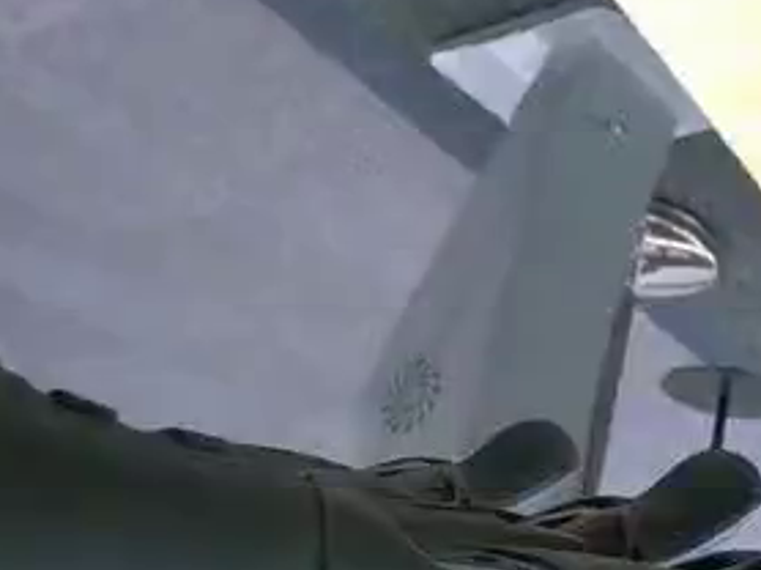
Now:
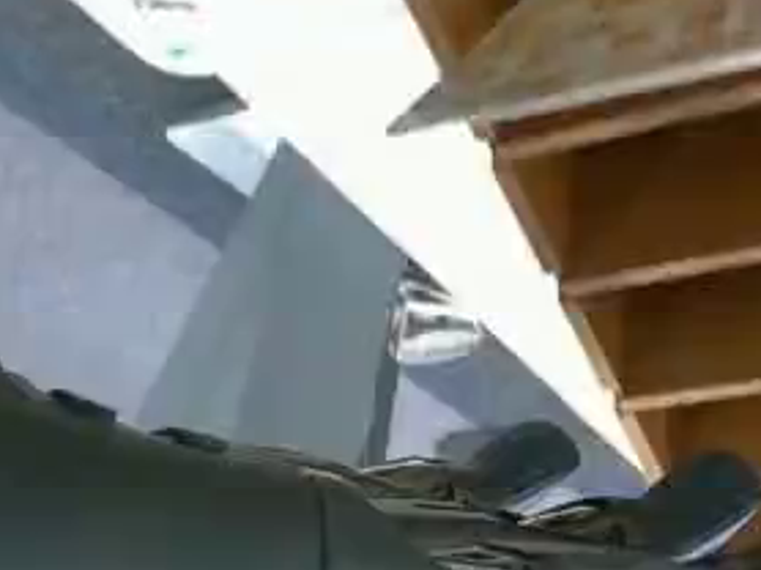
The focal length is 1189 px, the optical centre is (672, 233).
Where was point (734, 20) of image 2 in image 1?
out of view
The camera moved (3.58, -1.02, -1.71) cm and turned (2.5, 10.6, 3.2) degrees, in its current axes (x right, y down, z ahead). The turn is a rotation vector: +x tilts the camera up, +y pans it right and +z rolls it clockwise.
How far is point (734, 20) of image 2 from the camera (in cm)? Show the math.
In image 1: out of view, so can't triangulate
Estimated depth ~ 10.1 cm
